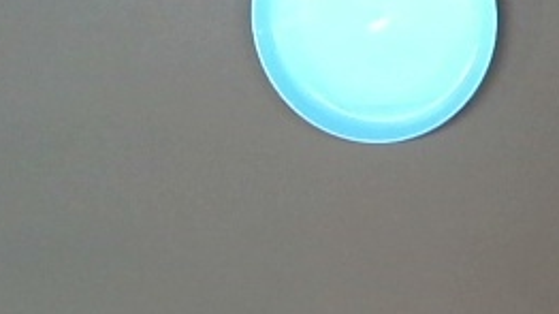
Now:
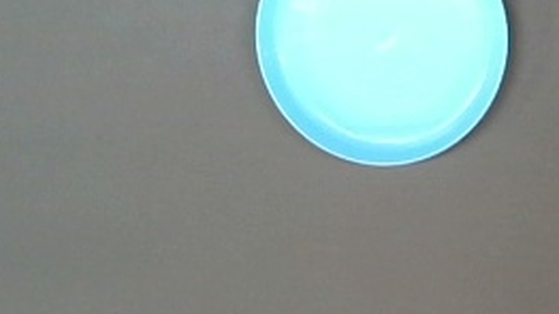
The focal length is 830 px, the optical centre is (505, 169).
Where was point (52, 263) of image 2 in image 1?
[54, 241]
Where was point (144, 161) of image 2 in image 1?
[143, 140]
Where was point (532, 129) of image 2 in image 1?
[521, 107]
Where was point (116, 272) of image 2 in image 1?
[117, 249]
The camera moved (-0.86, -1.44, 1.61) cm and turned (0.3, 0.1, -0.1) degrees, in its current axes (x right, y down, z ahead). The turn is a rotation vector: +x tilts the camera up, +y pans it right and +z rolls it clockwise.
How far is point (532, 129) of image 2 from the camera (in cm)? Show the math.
In image 1: (521, 107)
Lens distortion: small
Without the rotation = (521, 107) rotated by (-0.3, -0.1, 0.1) degrees = (520, 111)
Parallax in y = 111 - 129 = -18 px
Pixels from centre = 111 - 169 = -58 px
Depth = (focal length * move down - pixels from centre * move ahead) / parallax = (830 * (-1.44) - (-58) * 1.61) / (-18) = (-1195.2 - (-93.38)) / (-18) = -1101.82 / (-18) = 61.2 cm
